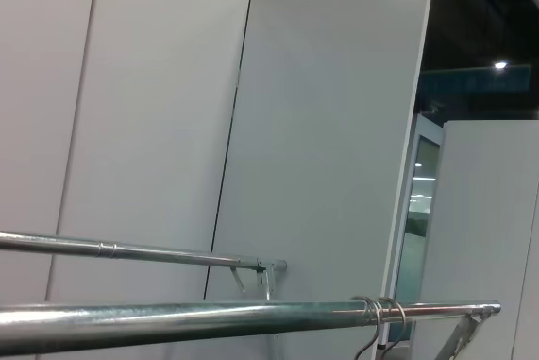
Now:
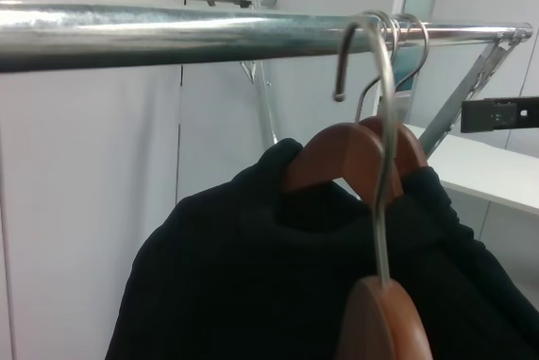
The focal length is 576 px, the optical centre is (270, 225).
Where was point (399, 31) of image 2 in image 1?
[382, 311]
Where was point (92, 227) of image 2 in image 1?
out of view
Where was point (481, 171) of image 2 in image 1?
out of view
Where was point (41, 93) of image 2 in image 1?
hidden
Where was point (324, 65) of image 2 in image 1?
hidden
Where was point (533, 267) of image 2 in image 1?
out of view
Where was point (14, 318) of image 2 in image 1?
out of view
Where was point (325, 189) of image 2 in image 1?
out of view
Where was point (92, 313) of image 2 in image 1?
out of view
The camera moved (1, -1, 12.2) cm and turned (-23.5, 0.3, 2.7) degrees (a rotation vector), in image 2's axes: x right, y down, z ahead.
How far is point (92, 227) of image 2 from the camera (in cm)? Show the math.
In image 1: out of view, so can't triangulate
Estimated depth ~ 103.4 cm
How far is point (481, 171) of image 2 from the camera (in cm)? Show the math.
In image 1: out of view, so can't triangulate
Estimated depth ~ 174.8 cm
